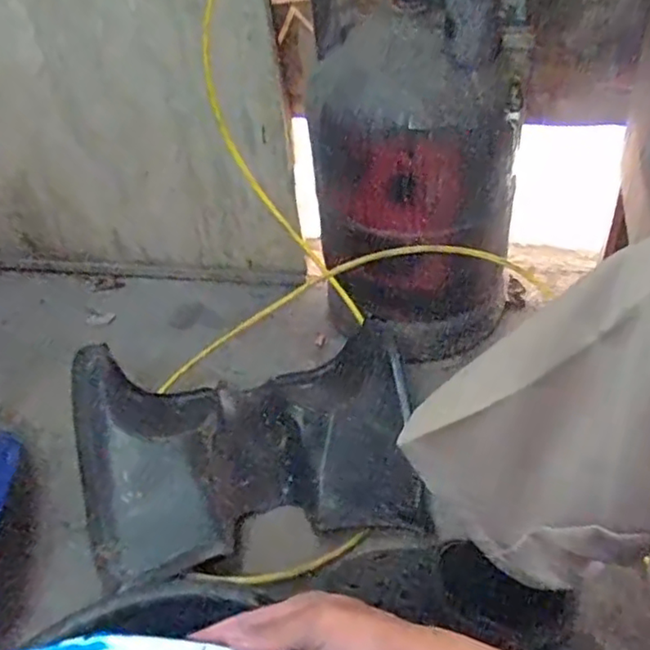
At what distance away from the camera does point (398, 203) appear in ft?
2.562

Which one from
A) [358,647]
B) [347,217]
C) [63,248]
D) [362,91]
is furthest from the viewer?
[63,248]

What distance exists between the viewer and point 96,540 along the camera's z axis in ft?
2.438

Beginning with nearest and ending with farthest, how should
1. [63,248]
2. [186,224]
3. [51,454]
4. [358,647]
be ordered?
[358,647] < [51,454] < [186,224] < [63,248]

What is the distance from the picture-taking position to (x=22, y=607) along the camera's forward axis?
2.338ft

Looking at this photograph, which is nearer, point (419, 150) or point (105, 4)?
point (419, 150)

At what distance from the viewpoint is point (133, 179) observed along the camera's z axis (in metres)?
1.092

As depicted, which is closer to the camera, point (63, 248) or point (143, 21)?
point (143, 21)

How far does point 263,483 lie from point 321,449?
0.085 m

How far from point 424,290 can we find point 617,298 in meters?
0.525

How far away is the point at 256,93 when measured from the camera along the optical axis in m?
0.933

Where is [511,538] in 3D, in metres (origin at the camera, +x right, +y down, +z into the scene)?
(0.167, 0.188, 0.554)

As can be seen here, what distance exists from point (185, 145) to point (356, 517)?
64.0 cm

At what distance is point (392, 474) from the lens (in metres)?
0.794

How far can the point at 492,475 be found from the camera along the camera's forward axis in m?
0.526

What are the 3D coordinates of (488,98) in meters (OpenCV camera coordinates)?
(0.185, -0.257, 0.673)

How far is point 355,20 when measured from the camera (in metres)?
0.726

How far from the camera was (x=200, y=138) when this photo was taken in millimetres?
1005

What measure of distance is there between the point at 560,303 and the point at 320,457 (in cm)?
46.2

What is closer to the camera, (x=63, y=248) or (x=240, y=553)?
(x=240, y=553)

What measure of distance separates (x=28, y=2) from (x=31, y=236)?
45.6 centimetres

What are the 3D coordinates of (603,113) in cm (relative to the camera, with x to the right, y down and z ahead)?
(42.4, -32.2, 89.2)

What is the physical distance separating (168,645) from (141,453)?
0.388 metres
